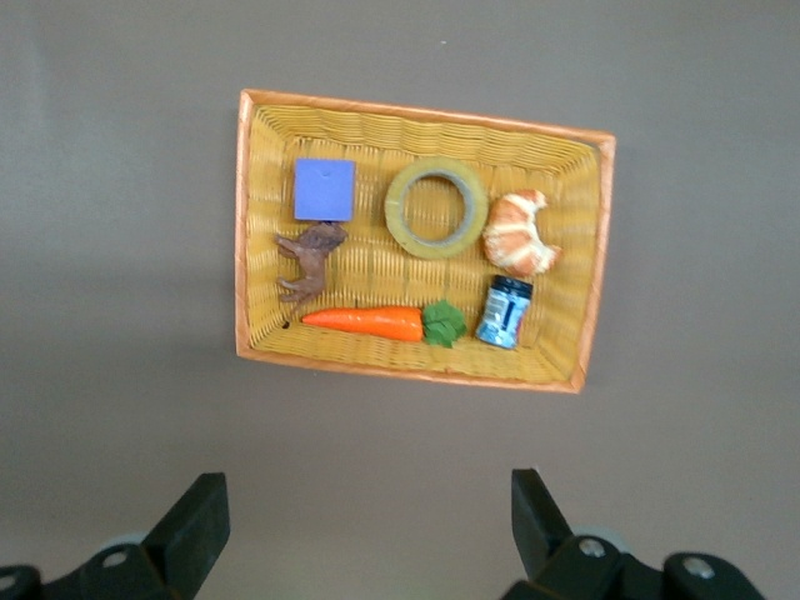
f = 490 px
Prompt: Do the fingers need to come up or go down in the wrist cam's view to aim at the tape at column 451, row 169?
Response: up

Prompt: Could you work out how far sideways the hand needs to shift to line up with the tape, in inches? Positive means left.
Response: -2.7

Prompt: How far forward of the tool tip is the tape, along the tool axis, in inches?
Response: 15.2

